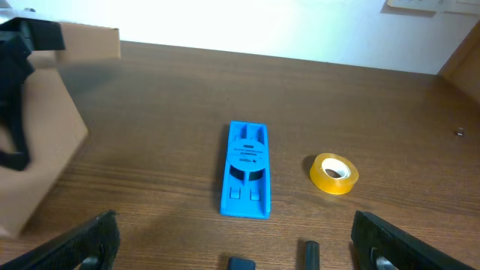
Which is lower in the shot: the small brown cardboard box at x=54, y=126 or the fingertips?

The fingertips are lower in the shot.

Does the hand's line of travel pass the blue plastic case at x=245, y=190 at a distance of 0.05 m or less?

no

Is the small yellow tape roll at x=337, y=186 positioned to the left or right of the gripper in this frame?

It's right for the small yellow tape roll at x=337, y=186.

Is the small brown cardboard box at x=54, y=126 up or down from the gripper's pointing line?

In the end effector's frame, the vertical direction toward the small brown cardboard box at x=54, y=126 is down.

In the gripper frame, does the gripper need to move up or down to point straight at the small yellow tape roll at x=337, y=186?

For pointing at the small yellow tape roll at x=337, y=186, the required vertical shift in the gripper's frame is down.

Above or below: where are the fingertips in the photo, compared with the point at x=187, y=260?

In the photo, the fingertips are above the point at x=187, y=260.

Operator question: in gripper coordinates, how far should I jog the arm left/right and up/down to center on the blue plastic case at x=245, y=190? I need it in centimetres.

In gripper coordinates, pointing the fingers straight at the blue plastic case at x=245, y=190 calls for a shift of 0.8 cm to the right and 10.2 cm down.

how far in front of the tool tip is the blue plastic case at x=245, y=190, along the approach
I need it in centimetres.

The blue plastic case at x=245, y=190: 15.4 cm.

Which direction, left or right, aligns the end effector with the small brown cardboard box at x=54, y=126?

Looks like left.

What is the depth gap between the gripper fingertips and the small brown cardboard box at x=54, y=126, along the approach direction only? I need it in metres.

About 0.151 m, forward only.

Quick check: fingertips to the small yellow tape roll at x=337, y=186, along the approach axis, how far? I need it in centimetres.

Still 16.7 cm.

